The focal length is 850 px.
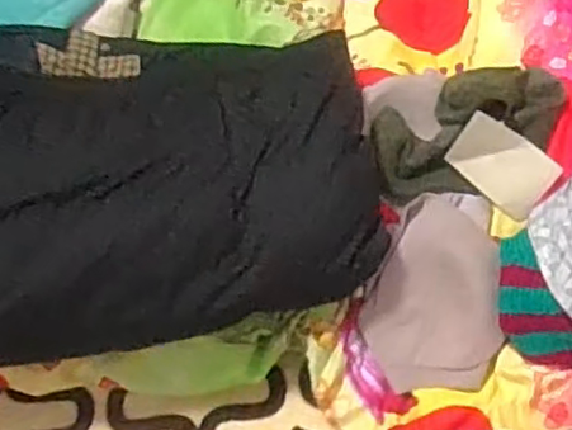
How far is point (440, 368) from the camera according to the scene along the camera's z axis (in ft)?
2.928

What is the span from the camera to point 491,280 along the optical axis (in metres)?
0.887

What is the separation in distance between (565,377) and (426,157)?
283 millimetres

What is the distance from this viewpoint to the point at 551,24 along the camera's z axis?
94.3 cm

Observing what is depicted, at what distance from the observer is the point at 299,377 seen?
92.4 cm

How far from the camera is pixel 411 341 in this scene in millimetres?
900

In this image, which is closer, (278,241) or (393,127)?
(278,241)

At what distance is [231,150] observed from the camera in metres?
0.852

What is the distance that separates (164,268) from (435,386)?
303mm

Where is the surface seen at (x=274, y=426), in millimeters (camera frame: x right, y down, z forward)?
(-10, 223, 930)

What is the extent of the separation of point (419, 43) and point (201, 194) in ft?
1.316

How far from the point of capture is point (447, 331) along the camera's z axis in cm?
89.5

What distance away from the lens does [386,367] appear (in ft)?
2.939

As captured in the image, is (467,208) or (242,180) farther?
(467,208)

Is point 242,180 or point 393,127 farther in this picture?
point 393,127

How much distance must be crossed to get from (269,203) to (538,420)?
34.1 centimetres

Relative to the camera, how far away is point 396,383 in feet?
2.926

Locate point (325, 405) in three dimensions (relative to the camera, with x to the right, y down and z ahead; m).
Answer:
(0.042, 0.195, 0.898)

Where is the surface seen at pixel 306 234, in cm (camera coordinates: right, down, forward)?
(2.0, 1.8, 82.8)

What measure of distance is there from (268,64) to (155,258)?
0.238 m

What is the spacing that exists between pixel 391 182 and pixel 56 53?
0.398 m
